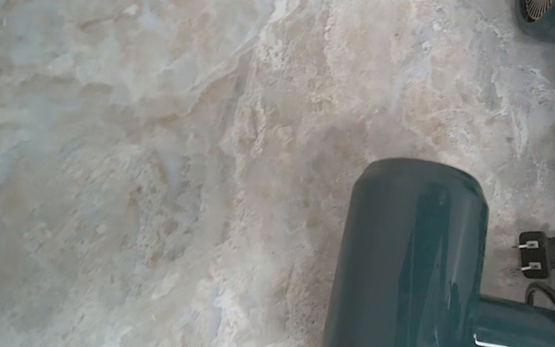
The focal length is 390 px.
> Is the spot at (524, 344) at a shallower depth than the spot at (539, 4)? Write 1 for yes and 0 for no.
1
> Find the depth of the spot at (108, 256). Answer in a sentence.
The camera is separated from the spot at (108, 256) by 8.8 in.
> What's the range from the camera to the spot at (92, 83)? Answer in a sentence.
The spot at (92, 83) has a depth from the camera of 9.5 in.
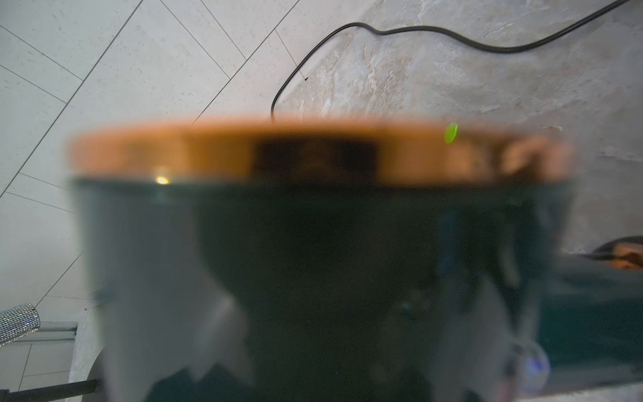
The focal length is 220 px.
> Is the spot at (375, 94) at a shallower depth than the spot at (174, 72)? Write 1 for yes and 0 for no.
1
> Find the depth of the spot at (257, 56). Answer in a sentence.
The camera is separated from the spot at (257, 56) by 14.4 in.
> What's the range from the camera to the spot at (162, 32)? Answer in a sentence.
The spot at (162, 32) has a depth from the camera of 12.0 in.
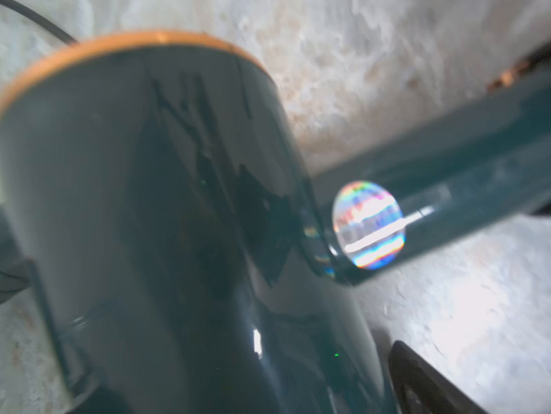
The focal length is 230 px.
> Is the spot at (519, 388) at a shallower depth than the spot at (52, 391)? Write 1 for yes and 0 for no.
1
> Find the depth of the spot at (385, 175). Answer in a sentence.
The camera is separated from the spot at (385, 175) by 2.6 in.
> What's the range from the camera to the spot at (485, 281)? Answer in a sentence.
The spot at (485, 281) has a depth from the camera of 3.5 in.
